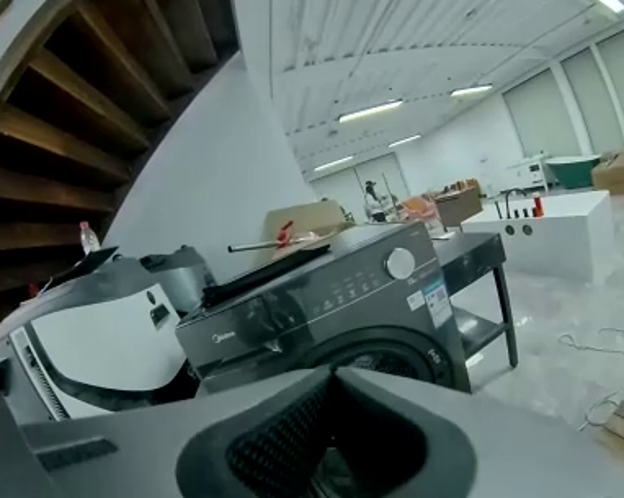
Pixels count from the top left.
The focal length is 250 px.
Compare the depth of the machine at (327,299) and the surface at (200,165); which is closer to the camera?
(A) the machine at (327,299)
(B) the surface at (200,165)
A
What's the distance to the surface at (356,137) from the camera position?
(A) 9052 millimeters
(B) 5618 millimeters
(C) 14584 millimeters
B
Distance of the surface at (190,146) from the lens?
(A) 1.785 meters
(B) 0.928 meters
A
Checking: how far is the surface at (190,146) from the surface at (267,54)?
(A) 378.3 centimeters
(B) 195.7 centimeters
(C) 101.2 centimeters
C
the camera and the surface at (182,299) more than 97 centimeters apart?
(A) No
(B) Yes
B
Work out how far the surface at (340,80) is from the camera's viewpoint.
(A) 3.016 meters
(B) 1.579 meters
A
